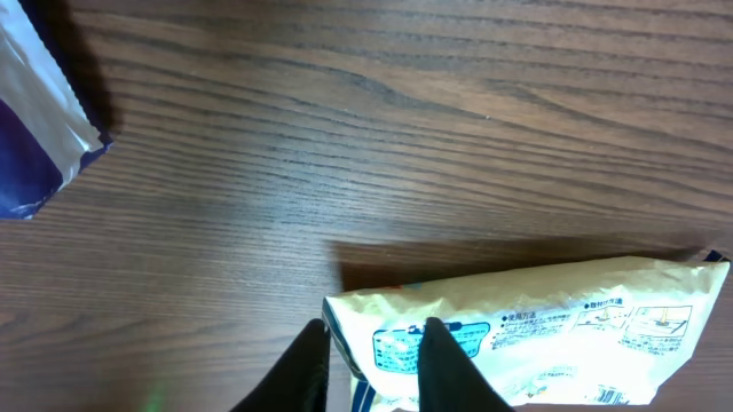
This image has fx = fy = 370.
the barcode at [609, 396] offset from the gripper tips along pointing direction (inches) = 4
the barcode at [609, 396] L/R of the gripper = right
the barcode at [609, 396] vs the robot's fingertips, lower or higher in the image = lower
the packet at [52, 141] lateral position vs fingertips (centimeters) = left: 9
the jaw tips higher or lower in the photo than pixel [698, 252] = lower
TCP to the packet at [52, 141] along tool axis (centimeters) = 3
